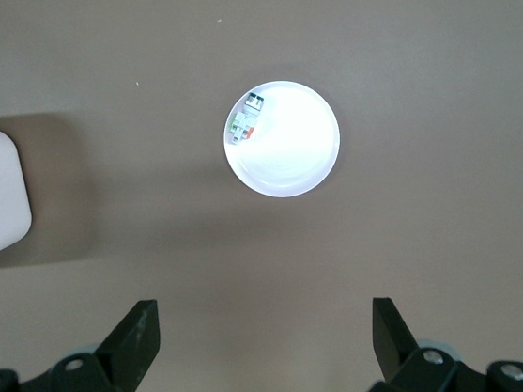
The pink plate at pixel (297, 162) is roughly 7.3 inches across.
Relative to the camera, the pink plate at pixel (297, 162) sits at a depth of 23.5 inches.
